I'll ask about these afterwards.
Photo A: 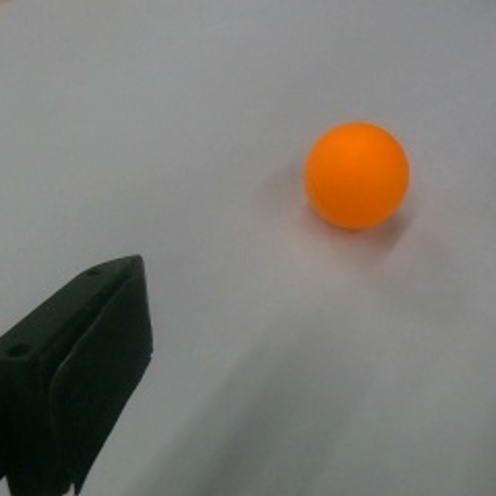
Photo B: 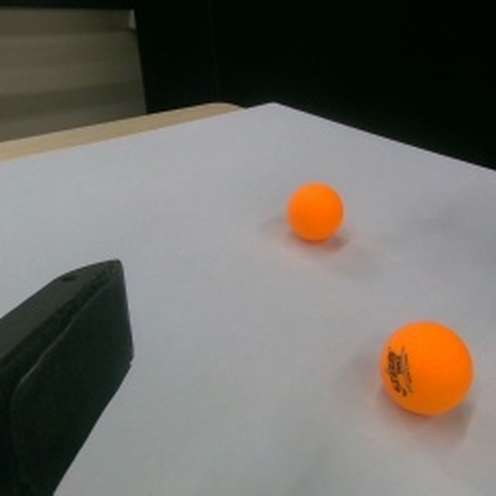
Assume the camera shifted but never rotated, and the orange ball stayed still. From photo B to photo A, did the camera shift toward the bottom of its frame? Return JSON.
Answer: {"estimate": "yes"}
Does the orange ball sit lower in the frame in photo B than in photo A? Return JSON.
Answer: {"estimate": "yes"}
